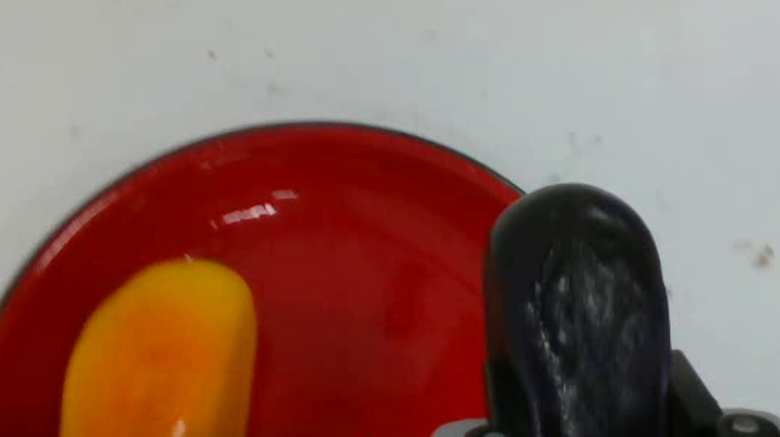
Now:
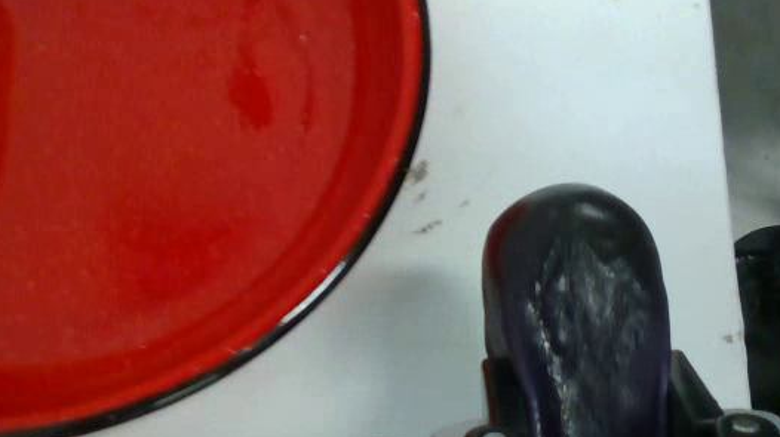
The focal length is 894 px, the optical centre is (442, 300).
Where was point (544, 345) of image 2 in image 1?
moved
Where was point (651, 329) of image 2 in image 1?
moved
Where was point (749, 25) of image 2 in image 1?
out of view
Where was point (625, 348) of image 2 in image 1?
moved
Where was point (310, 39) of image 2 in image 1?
hidden
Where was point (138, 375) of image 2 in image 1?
out of view
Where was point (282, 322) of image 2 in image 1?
out of view
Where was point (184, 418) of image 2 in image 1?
out of view
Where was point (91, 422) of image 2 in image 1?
out of view
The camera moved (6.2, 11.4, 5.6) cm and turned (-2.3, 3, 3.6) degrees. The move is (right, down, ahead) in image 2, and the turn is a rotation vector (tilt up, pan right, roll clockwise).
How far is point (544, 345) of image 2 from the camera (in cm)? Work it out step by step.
Same point in image 1: it moved, so can't triangulate
Depth by eye ≈ 18.0 cm
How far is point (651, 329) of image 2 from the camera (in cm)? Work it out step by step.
Same point in image 1: it moved, so can't triangulate
Depth by eye ≈ 18.1 cm
